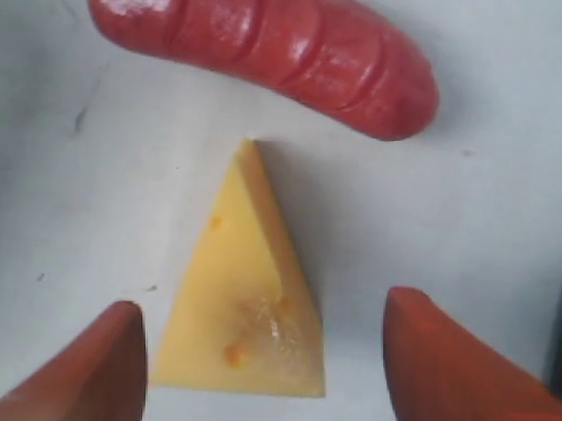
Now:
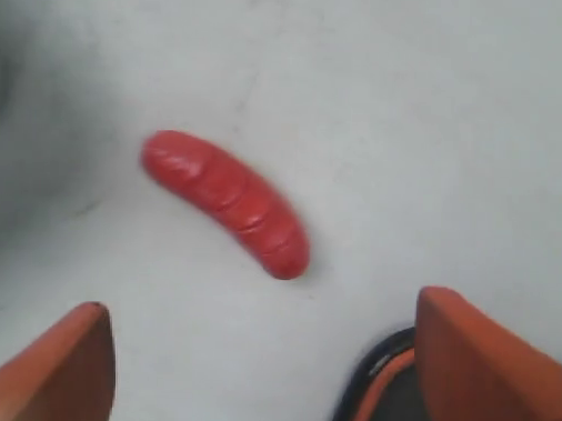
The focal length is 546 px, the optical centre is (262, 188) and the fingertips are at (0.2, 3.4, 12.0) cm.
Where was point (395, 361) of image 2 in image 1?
out of view
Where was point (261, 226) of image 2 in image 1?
[319, 62]
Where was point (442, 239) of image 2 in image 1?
out of view
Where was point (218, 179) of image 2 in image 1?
[207, 7]
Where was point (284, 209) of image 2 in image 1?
[351, 14]
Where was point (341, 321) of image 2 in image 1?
[533, 180]
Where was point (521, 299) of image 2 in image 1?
out of view
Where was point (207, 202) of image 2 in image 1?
[210, 54]
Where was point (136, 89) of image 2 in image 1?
out of view
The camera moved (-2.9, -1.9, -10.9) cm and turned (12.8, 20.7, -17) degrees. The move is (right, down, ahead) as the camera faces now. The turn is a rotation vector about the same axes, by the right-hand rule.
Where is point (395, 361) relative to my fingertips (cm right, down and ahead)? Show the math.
Match in image 1: out of view, so can't triangulate
Depth by eye ≈ 26.5 cm
Right of the camera = (x - centre x) · depth / focal length = (395 - 262) · 26.5 / 546 = 6.5 cm
Down from the camera = (y - centre y) · depth / focal length = (361 - 188) · 26.5 / 546 = 8.4 cm
From the fingertips = (right, down, depth) - fingertips = (6.5, 8.4, 26.5) - (0.2, 3.4, 12.0) = (6.3, 5.0, 14.5) cm
Between the fingers? no
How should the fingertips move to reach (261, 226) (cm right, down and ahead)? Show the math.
Match in image 1: (319, 62)
Lens distortion: small
Without the rotation = (319, 62) rotated by (-12.8, -20.7, 17) degrees = (138, 177)
Parallax in x = 138 - 261 = -123 px
Pixels from centre = 138 - 262 = -124 px
Depth = (focal length · move right - pixels from centre · move ahead) / parallax = (546 · (-2.9) - (-124) · (-10.9)) / (-123) = (-1583.4 - 1351.6) / (-123) = -2935 / (-123) = 23.9 cm
Right of the camera = (x - centre x) · depth / focal length = (261 - 262) · 23.9 / 546 = 0.0 cm
Down from the camera = (y - centre y) · depth / focal length = (226 - 188) · 23.9 / 546 = 1.7 cm
From the fingertips = (right, down, depth) - fingertips = (0.0, 1.7, 23.9) - (0.2, 3.4, 12.0) = (-0.2, -1.7, 11.9) cm
Between the fingers? no
